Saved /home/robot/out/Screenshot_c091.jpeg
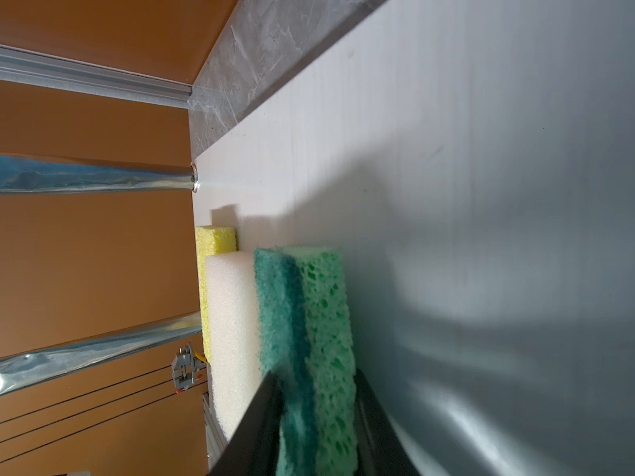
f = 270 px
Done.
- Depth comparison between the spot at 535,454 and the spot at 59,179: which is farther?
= spot at 59,179
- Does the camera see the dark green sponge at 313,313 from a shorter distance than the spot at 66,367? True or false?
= True.
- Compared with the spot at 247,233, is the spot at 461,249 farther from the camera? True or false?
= False.
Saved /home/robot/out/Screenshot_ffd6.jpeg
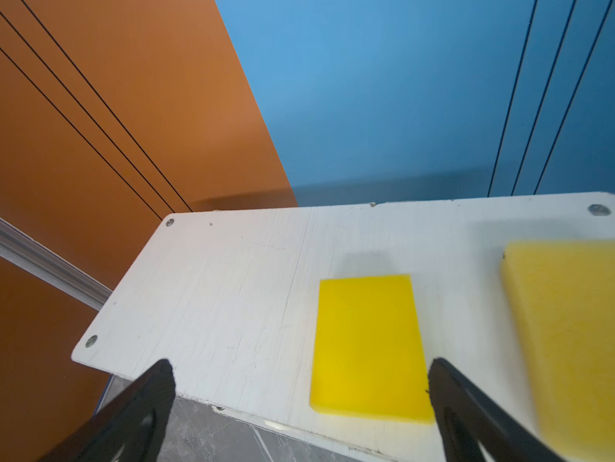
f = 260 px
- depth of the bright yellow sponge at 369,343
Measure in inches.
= 6.9
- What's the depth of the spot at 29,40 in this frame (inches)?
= 11.8
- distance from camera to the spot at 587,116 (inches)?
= 14.1
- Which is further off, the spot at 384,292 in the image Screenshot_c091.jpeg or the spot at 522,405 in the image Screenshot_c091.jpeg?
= spot at 384,292 in the image Screenshot_c091.jpeg
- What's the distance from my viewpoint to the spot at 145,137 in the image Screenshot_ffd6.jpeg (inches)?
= 15.3
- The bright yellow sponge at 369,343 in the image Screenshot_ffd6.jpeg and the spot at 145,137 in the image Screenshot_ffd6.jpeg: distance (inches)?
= 16.3
